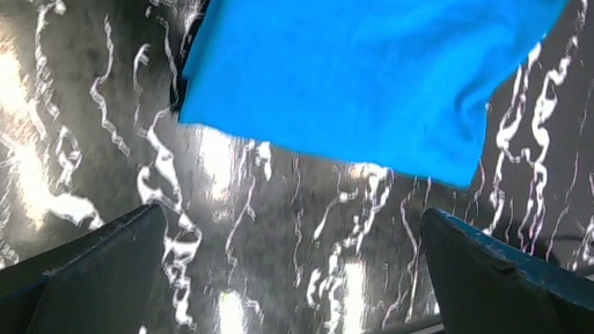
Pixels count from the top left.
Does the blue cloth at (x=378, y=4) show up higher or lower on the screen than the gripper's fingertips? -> higher
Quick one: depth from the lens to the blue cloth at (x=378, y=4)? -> 0.274 m
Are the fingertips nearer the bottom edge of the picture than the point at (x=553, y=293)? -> no
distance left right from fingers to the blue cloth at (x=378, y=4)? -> 0.049 m right
